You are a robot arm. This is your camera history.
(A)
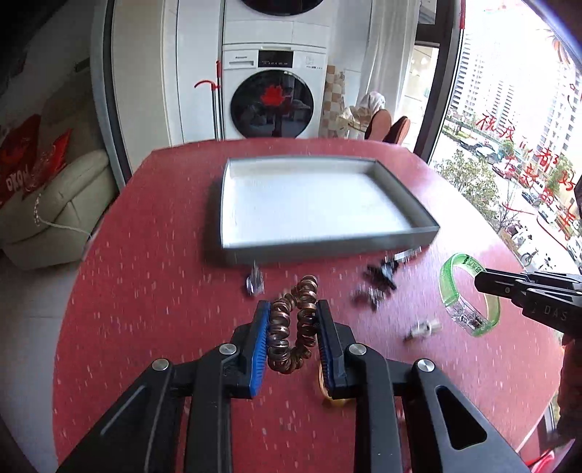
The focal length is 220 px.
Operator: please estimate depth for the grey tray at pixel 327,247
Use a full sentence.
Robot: The grey tray at pixel 327,247 appears at a camera distance of 9.9 inches.
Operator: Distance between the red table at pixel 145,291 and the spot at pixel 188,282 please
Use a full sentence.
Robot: Between the red table at pixel 145,291 and the spot at pixel 188,282, the distance is 2.3 inches.
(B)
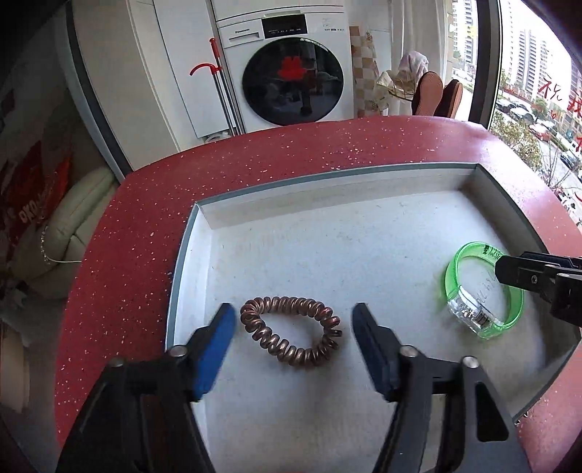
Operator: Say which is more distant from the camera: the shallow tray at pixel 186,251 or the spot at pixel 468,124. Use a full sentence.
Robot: Between the shallow tray at pixel 186,251 and the spot at pixel 468,124, the object deeper in the scene is the spot at pixel 468,124.
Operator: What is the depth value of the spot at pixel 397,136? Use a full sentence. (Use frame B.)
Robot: The camera is separated from the spot at pixel 397,136 by 10.8 inches.
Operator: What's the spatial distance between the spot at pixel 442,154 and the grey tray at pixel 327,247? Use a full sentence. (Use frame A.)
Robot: The 3D distance between the spot at pixel 442,154 and the grey tray at pixel 327,247 comes to 196.9 inches.
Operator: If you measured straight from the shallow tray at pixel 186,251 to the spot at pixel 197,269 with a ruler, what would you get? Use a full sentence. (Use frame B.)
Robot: Taking depth into account, the shallow tray at pixel 186,251 and the spot at pixel 197,269 are 0.7 inches apart.
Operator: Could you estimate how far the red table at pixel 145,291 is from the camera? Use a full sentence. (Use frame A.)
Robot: Looking through the camera, the red table at pixel 145,291 is about 8.7 inches away.
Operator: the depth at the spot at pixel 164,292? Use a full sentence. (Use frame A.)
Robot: As far as I can tell, the spot at pixel 164,292 is 8.7 inches from the camera.
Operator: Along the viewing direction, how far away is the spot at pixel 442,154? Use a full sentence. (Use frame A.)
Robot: From where the picture was taken, the spot at pixel 442,154 is about 143.4 inches away.
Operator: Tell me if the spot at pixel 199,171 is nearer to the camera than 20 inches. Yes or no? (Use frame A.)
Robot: yes
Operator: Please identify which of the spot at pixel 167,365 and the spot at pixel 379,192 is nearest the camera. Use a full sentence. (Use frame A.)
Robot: Checking the spot at pixel 167,365 against the spot at pixel 379,192, the one with less depth is the spot at pixel 167,365.
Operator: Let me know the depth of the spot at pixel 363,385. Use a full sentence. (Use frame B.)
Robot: The z-distance from the camera to the spot at pixel 363,385 is 4.2 inches.
